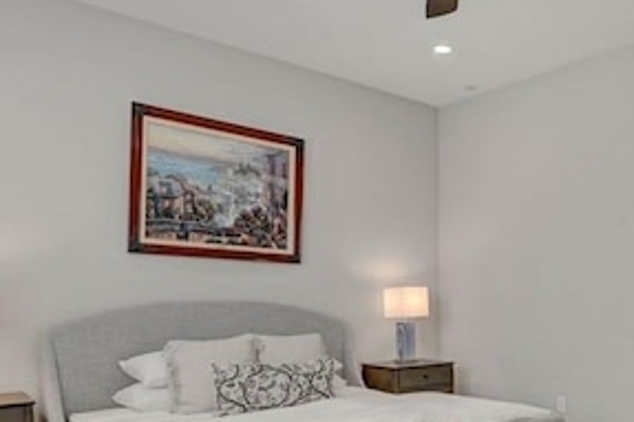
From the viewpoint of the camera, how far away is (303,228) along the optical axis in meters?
5.10

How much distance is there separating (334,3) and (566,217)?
2132 mm

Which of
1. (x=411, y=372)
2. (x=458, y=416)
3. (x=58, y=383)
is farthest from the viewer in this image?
(x=411, y=372)

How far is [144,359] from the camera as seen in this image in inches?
161

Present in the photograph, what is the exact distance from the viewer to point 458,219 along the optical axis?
18.4ft

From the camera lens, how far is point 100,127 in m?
4.42

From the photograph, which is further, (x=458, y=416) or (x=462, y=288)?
(x=462, y=288)

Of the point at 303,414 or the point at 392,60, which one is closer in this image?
the point at 303,414

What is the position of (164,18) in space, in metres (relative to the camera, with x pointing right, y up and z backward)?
(-0.86, 1.14, -4.56)

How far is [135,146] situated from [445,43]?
2.05m

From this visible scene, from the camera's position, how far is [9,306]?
404cm

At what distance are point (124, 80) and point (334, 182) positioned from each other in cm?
158

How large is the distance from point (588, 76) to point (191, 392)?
3.33 meters

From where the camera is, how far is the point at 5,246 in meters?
4.07

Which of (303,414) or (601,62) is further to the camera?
(601,62)

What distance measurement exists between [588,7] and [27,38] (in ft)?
10.3

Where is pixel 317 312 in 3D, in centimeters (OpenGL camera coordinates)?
(2, -76, -506)

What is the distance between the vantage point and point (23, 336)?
4048mm

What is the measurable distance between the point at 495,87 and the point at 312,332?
2407 mm

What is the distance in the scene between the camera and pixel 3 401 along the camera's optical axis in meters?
3.58

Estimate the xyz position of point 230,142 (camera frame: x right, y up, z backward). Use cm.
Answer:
(-53, 44, -483)

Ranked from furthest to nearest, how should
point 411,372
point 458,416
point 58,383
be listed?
1. point 411,372
2. point 58,383
3. point 458,416

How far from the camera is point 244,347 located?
406cm
